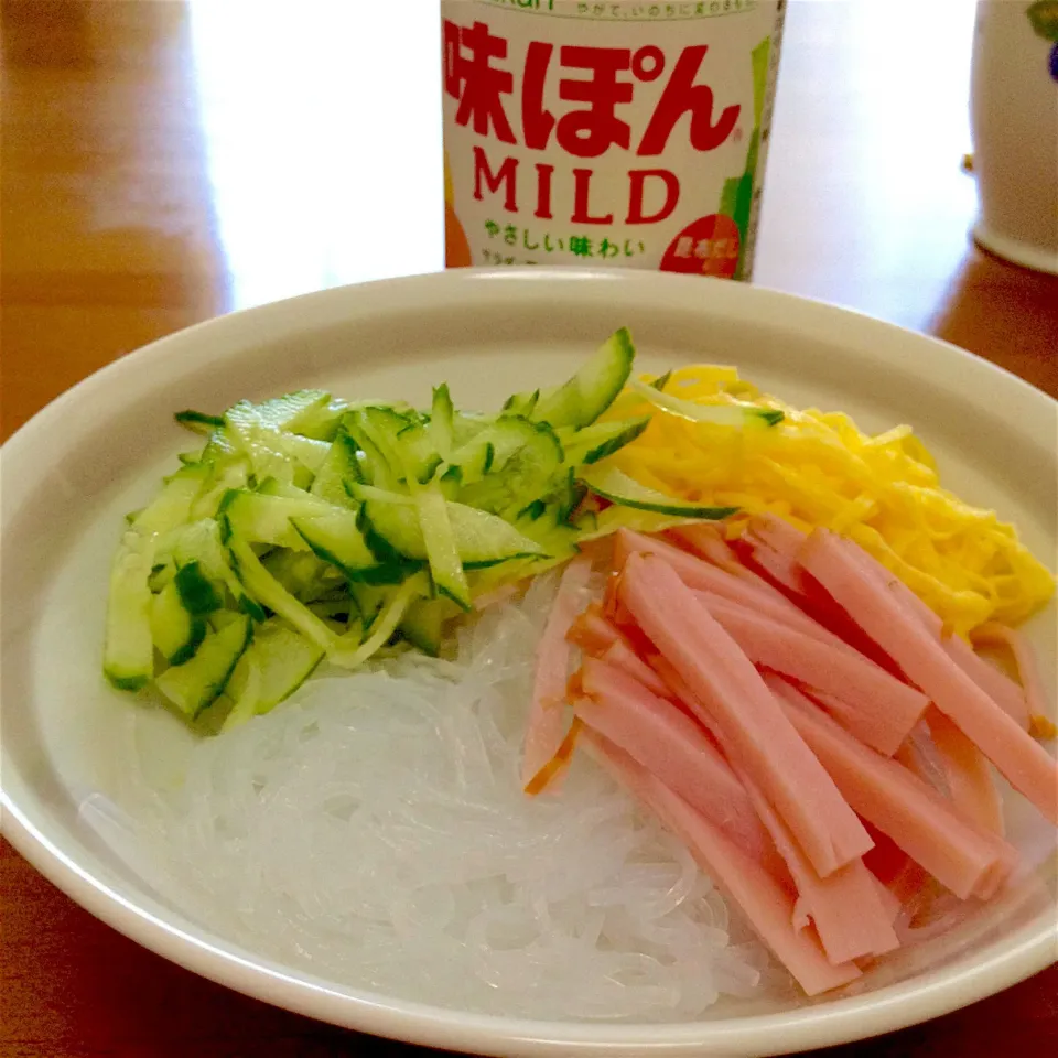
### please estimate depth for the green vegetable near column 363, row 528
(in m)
approx. 0.277 meters

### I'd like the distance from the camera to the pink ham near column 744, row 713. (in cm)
approx. 24.7 centimeters

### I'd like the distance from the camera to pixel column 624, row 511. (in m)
approx. 0.294 meters

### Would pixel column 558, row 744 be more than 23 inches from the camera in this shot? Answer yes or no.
no

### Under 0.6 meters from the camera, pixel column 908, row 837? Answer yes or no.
yes

